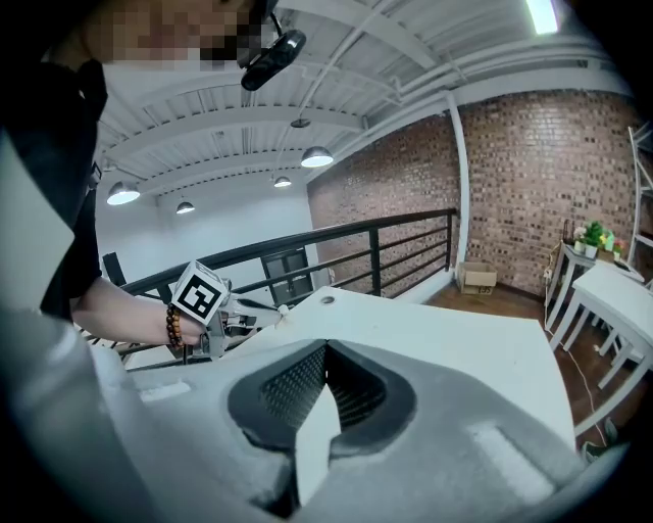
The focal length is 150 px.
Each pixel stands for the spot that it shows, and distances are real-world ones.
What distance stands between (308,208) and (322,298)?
5.43m

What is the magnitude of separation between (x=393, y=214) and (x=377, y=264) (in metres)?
1.93

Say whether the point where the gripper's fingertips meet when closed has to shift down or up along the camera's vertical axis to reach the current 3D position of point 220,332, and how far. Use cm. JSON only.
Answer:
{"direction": "down", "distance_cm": 6.2}

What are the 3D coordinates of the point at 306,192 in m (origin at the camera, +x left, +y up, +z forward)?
(0.819, 2.624, 5.331)

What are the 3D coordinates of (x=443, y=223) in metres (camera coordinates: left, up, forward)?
(-1.698, 0.605, 1.943)

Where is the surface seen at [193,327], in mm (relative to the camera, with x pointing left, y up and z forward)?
(224, -105, 195)

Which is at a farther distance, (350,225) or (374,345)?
(350,225)

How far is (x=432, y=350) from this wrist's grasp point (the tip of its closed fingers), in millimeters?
350

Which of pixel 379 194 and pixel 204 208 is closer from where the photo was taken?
pixel 379 194

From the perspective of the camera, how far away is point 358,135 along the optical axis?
2637 millimetres

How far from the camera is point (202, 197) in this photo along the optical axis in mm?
3766

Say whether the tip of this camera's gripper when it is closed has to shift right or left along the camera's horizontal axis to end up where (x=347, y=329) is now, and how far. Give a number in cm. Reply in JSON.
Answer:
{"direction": "right", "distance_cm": 6.1}

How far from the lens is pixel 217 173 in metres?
3.50

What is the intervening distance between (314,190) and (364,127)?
2.97 metres

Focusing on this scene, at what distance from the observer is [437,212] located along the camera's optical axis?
58.71 inches

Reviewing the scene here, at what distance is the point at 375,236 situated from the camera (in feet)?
3.78

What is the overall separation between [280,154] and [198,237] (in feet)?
11.84

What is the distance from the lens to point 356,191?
3353 millimetres

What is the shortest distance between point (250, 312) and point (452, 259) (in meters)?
2.60

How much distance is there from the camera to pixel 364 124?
7.744ft

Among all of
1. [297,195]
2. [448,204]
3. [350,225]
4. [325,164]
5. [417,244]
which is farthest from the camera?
[297,195]

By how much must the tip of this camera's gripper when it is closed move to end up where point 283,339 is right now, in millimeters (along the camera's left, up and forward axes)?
(131, -175, 320)

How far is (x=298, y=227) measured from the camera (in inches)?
216.76

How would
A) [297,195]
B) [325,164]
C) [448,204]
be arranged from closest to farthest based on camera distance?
[448,204], [325,164], [297,195]

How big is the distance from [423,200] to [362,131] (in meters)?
1.83

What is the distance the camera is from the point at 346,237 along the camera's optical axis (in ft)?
13.53

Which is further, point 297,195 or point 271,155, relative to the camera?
point 297,195
